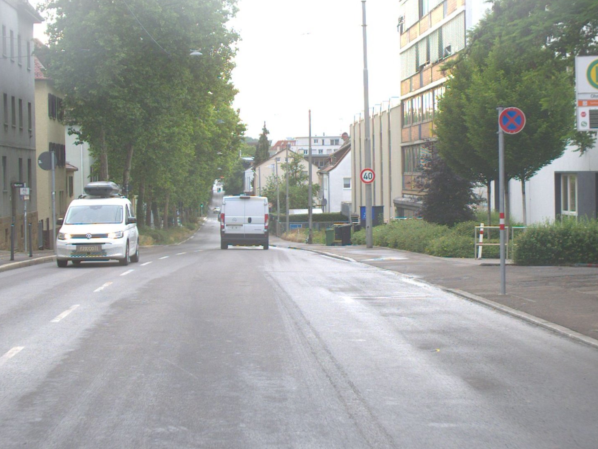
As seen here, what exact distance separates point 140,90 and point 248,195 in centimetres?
659

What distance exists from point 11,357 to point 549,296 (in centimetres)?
1089

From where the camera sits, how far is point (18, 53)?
67.3 metres

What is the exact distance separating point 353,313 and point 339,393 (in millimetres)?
8482

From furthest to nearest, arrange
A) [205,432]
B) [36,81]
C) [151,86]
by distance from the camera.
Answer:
[36,81]
[151,86]
[205,432]

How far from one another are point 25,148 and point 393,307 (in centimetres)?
5043

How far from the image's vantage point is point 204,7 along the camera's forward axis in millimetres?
61148

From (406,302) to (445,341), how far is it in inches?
229

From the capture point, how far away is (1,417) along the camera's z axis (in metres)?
10.2

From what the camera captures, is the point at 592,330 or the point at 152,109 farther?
the point at 152,109

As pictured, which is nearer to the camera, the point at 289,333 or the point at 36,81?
the point at 289,333

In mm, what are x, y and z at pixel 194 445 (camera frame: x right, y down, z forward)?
(-665, 1385, 8953)

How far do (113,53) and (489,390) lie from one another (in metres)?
48.9

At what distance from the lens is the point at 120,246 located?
1404 inches

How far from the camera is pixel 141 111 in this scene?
60.3 m

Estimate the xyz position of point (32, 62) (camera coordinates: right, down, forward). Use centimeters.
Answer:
(-1346, -810, 7113)

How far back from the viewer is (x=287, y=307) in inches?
803

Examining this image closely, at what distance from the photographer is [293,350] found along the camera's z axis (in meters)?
14.8

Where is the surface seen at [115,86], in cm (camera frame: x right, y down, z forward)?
(-774, -579, 5955)

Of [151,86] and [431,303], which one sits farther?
[151,86]

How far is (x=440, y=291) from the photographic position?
83.3 ft

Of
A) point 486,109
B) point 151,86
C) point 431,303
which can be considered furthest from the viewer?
point 151,86

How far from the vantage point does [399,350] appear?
1475 centimetres
